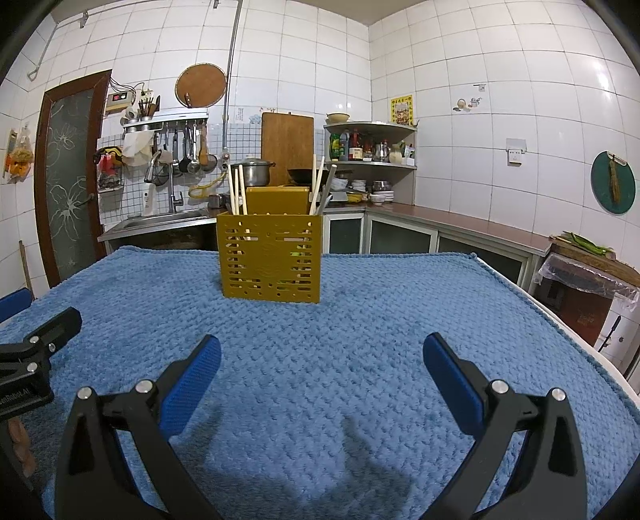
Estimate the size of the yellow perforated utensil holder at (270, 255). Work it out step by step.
True span ~ 12.6 cm
Edge pixels: (267, 300), (270, 214)
Span in pixels = sqrt((270 - 267)**2 + (300 - 214)**2) = 86 px
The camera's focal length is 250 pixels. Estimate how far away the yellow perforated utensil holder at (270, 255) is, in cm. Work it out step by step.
Distance from the camera = focal length * true span / span in pixels = 250 * 12.6 / 86 = 36.6 cm
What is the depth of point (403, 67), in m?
1.551
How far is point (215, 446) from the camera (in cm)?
13.6
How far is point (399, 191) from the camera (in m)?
1.952
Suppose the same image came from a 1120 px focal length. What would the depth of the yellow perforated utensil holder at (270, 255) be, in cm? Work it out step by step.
Distance from the camera = focal length * true span / span in pixels = 1120 * 12.6 / 86 = 164.1 cm
